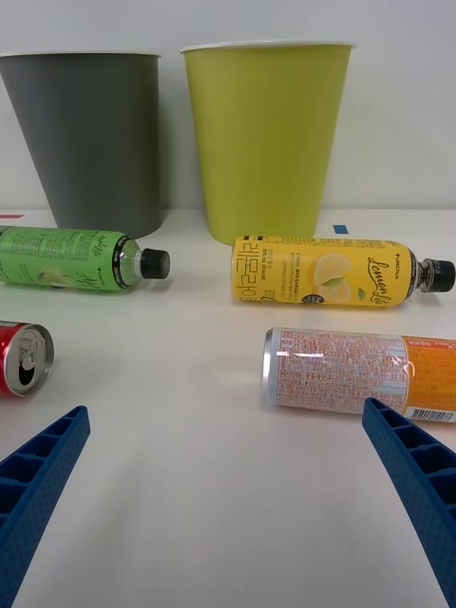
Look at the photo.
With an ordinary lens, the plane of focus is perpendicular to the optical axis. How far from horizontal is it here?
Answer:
59 degrees
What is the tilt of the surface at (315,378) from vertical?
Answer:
26 degrees
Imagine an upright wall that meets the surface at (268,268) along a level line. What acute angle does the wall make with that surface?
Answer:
25 degrees
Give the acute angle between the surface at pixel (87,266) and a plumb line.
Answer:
11 degrees
